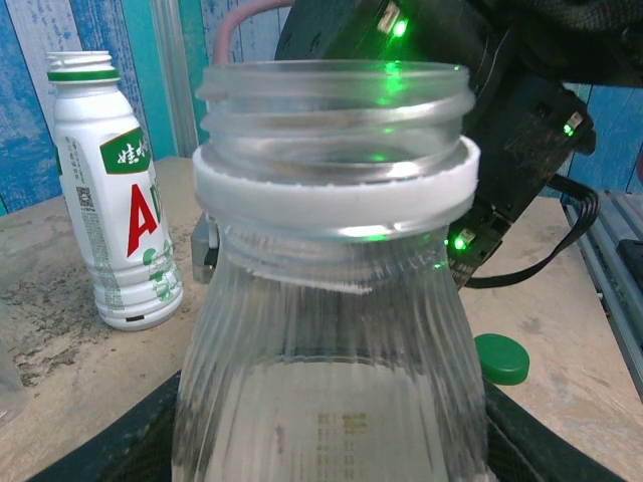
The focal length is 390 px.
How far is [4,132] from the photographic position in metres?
0.53

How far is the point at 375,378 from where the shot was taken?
6.3 cm

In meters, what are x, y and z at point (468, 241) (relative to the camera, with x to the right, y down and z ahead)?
(0.060, 0.000, 0.162)

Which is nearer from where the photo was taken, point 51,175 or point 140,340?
point 140,340

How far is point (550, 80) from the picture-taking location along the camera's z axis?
138 mm

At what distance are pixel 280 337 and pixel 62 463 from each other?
37mm

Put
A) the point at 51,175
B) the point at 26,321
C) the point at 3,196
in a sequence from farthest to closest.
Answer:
the point at 51,175
the point at 3,196
the point at 26,321

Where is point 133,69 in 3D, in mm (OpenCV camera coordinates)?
(-345, -312, 705)

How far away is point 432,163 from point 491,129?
97 millimetres

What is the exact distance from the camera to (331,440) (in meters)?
0.06

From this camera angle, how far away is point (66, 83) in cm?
23.6

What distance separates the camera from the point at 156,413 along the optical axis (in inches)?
2.88

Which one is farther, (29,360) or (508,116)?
(29,360)

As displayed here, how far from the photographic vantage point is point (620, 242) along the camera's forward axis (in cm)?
42.6

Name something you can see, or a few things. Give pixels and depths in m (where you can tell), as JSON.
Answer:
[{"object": "uncapped white labelled bottle", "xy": [116, 211], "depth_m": 0.264}, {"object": "table", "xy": [558, 346], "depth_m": 0.289}, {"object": "white ring", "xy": [332, 197]}]

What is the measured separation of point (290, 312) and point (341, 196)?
0.02 meters

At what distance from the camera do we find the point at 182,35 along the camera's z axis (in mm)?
749

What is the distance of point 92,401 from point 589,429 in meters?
0.30
